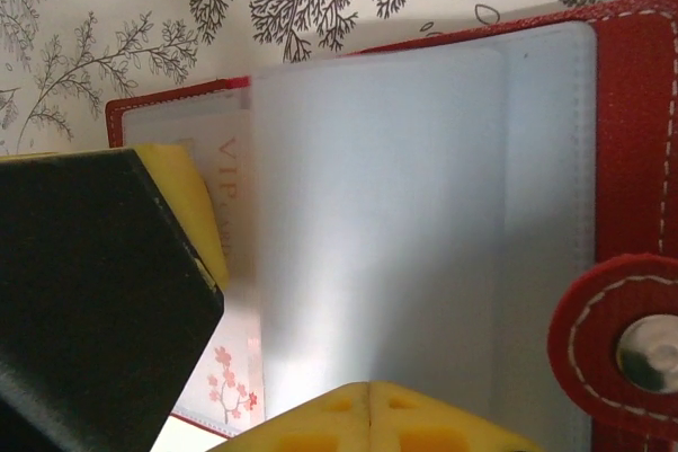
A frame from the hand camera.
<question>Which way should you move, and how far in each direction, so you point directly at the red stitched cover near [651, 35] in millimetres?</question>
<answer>43 to the right, then 71 up</answer>
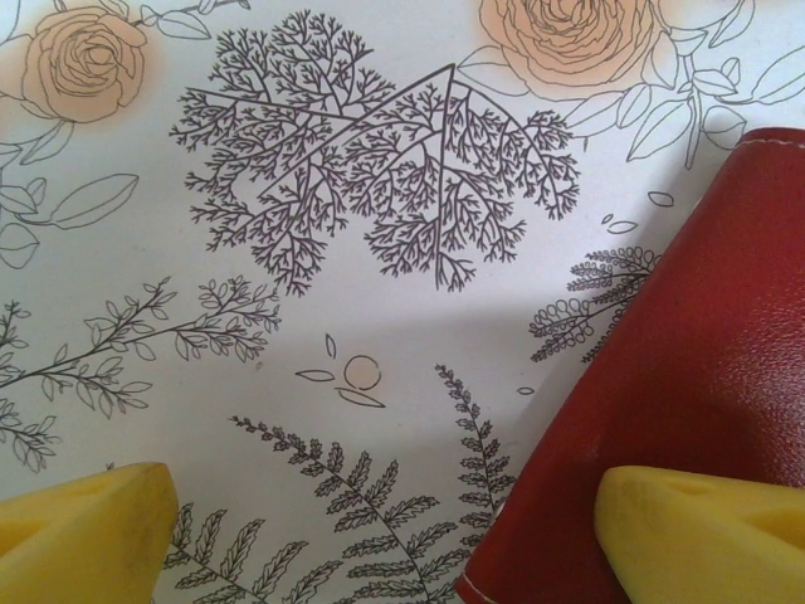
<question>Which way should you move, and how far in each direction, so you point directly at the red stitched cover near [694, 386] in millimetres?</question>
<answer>52 to the right, then 18 up</answer>
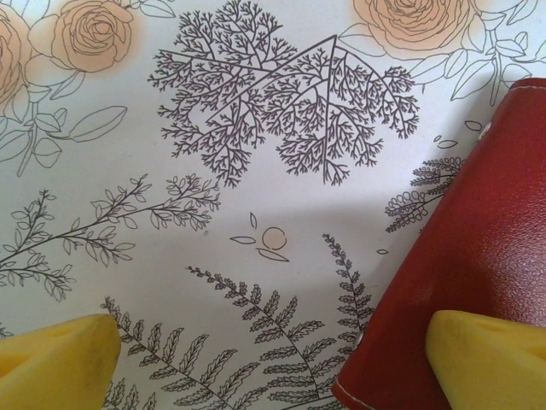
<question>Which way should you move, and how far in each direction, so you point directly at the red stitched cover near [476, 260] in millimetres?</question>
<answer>53 to the right, then 19 up</answer>
